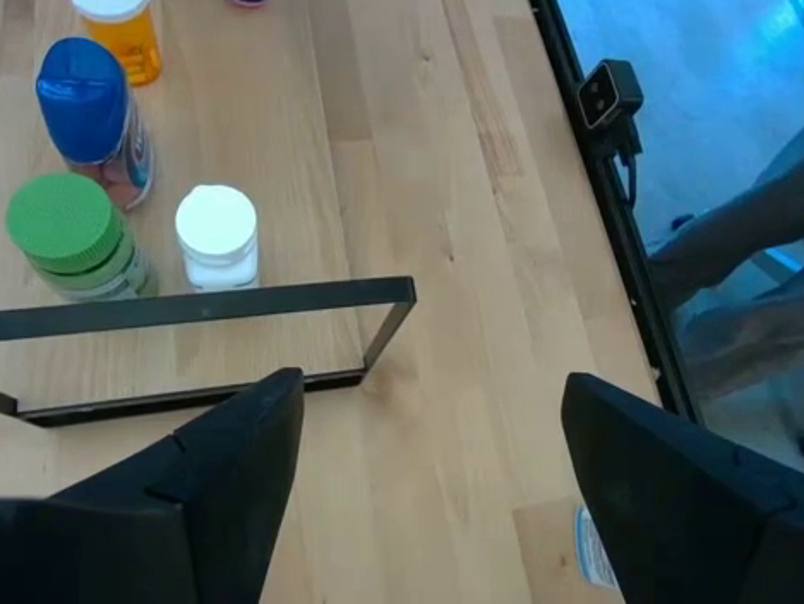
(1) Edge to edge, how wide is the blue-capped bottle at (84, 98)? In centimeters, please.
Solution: 4.7 centimeters
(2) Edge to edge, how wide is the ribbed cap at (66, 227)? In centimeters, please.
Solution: 4.4 centimeters
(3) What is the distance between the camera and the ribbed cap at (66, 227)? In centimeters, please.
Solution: 24.9 centimeters
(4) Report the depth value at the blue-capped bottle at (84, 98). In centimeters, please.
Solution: 27.7 centimeters
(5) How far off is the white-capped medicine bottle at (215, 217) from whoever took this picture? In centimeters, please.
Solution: 27.7 centimeters
